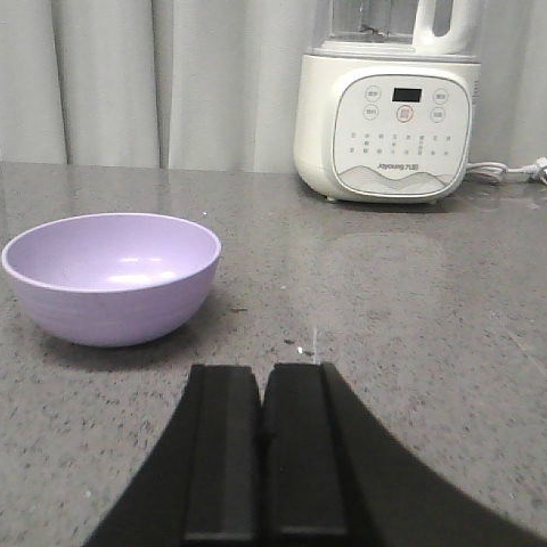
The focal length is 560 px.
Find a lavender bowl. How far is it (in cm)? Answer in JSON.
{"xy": [114, 279], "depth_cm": 41.1}
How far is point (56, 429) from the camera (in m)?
0.28
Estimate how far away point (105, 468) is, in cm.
26.0
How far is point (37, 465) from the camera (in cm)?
26.1
